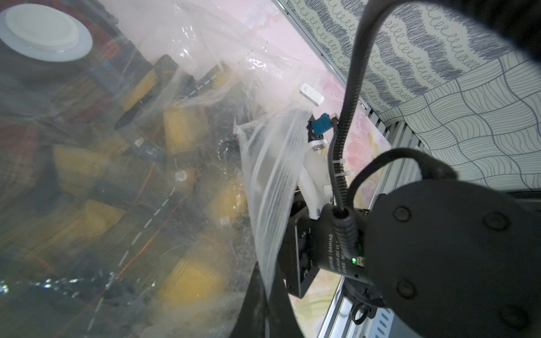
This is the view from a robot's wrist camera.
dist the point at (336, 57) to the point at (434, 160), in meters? That's roughly 0.464 m.
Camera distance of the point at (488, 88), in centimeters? I'd say 34.6 cm.
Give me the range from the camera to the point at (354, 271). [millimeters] Around 139 mm.
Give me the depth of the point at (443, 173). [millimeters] The depth is 79 mm.
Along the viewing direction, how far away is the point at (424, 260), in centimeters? That's 6.9 cm.
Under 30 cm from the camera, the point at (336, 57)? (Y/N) N.
